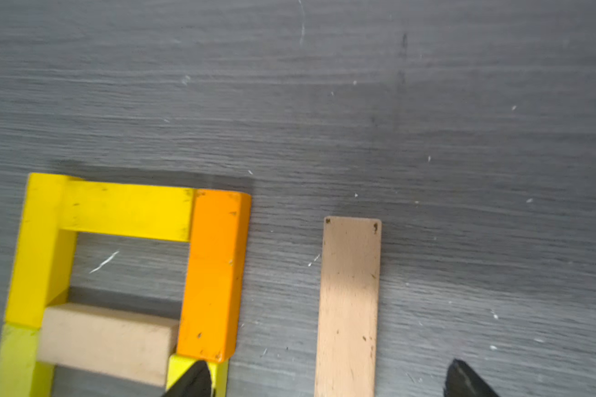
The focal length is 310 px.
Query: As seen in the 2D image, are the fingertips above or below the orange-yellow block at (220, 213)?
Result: Below
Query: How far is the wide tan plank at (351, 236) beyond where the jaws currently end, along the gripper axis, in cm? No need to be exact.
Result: 7 centimeters
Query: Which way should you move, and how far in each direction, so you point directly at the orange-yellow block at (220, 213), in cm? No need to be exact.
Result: Left 7 centimeters, then up 0 centimeters
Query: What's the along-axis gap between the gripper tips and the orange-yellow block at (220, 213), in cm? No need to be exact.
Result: 9 centimeters
